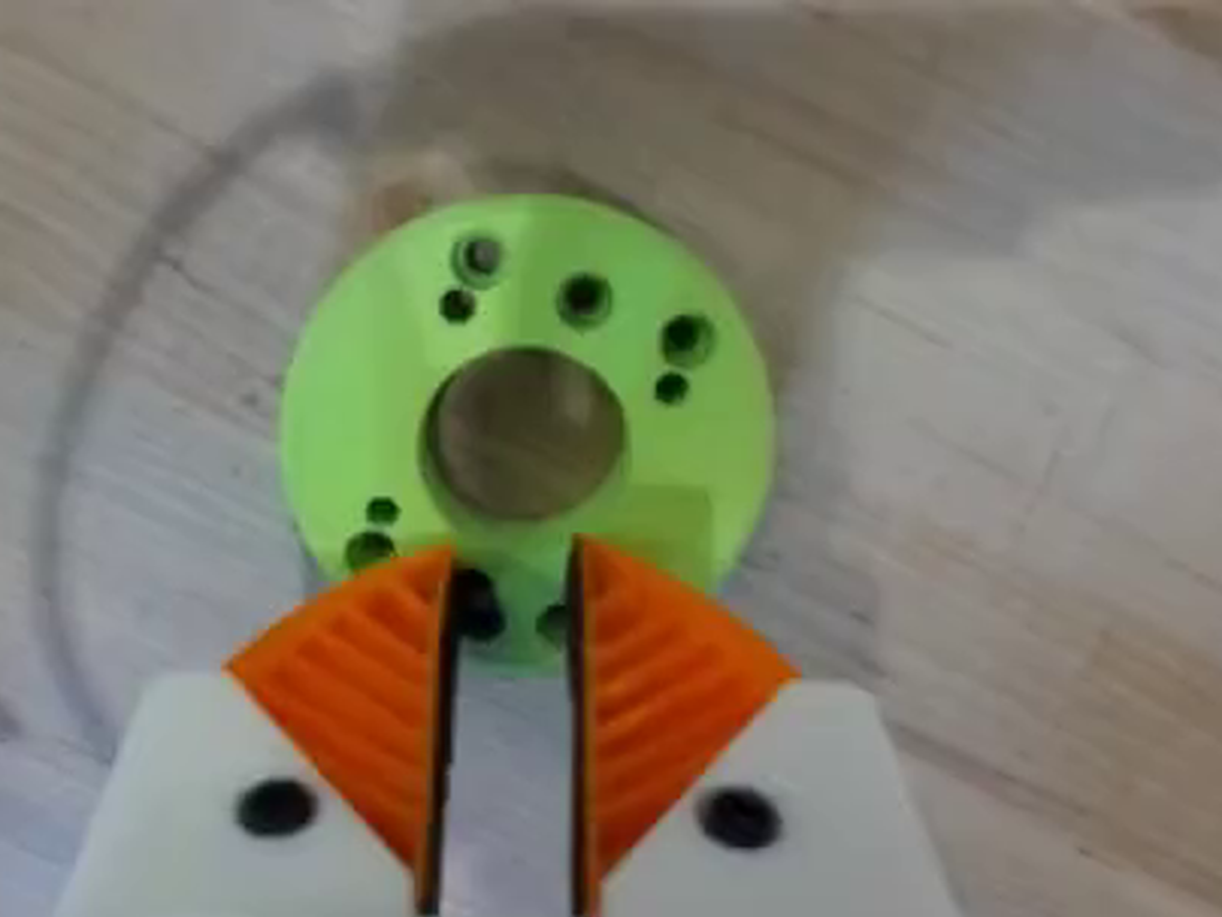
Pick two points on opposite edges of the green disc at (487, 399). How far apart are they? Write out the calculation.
Actual size ≈ 8.9 cm
Opposite edges: (314, 309), (749, 535)
Size in the image = √((749 - 314)² + (535 - 309)²) = 490 px
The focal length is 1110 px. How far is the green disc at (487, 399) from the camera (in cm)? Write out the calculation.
Distance = focal length × actual size / size in the image = 1110 × 8.9 / 490 = 20.2 cm
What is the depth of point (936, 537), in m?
0.220
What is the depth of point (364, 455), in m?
0.199
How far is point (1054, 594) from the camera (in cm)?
22.3
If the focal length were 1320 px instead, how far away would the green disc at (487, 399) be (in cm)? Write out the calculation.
Distance = focal length × actual size / size in the image = 1320 × 8.9 / 490 = 24.0 cm
